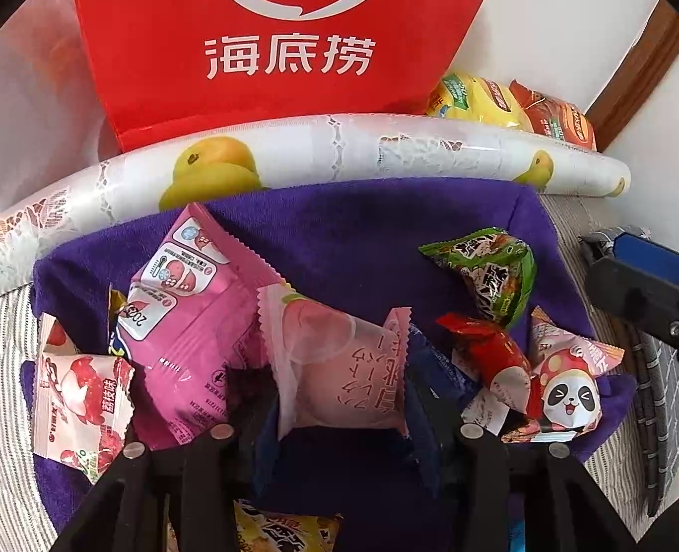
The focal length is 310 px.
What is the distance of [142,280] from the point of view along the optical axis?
96 mm

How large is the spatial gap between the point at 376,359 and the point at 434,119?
0.154 meters

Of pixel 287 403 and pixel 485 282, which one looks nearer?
pixel 287 403

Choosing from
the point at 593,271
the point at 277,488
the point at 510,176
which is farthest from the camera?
the point at 510,176

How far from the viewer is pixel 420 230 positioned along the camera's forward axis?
7.72 inches

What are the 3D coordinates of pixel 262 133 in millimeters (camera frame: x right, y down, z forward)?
(-38, -71, 136)

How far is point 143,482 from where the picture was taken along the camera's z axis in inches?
1.96

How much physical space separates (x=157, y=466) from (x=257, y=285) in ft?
0.259

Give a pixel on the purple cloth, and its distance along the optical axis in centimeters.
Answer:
(351,239), 18.4 centimeters

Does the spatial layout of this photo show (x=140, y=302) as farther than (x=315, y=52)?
No

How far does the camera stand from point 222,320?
0.097 metres

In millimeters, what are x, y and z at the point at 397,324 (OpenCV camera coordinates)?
(22, 19, 115)

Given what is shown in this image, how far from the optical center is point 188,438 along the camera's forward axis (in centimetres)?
8.7

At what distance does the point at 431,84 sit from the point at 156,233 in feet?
0.653

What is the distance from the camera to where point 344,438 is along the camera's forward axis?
13.6cm

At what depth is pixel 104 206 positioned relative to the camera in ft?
0.380

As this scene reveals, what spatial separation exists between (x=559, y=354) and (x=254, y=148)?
0.656 ft

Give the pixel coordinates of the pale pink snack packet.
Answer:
(336, 368)

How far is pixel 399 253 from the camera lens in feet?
0.626
